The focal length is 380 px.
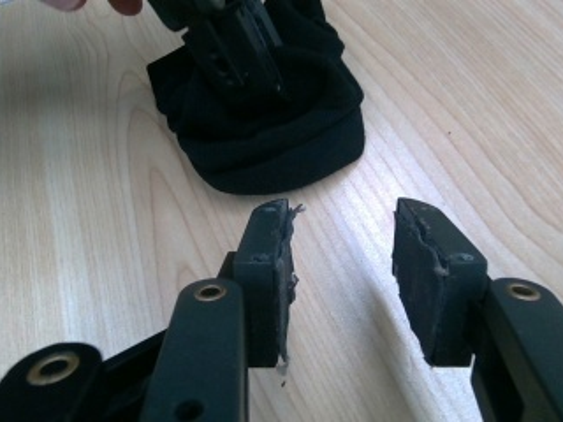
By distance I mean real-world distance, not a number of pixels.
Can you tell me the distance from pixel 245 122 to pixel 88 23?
5.67 inches

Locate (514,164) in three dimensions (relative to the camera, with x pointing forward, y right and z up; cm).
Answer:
(14.4, 9.2, 1.9)

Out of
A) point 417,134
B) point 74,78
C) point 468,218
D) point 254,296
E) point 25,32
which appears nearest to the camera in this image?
point 254,296

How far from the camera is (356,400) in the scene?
11.6cm

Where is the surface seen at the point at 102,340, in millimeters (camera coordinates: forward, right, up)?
(139, -62, -45)

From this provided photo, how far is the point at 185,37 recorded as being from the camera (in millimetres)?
134

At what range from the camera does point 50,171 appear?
0.18 m

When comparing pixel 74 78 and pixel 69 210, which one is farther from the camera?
pixel 74 78

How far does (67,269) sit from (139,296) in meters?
0.03

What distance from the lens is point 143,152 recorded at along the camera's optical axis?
17.7 centimetres

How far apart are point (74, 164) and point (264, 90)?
0.10 m

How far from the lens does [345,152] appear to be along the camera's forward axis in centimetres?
15.0

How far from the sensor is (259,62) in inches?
5.35

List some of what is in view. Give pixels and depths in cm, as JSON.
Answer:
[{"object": "cloth", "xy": [275, 139], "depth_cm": 14.7}]

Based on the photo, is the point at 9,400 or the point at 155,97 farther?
the point at 155,97

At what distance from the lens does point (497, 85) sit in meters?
0.16

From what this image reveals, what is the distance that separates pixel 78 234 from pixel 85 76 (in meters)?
0.09

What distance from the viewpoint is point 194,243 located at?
0.15 metres
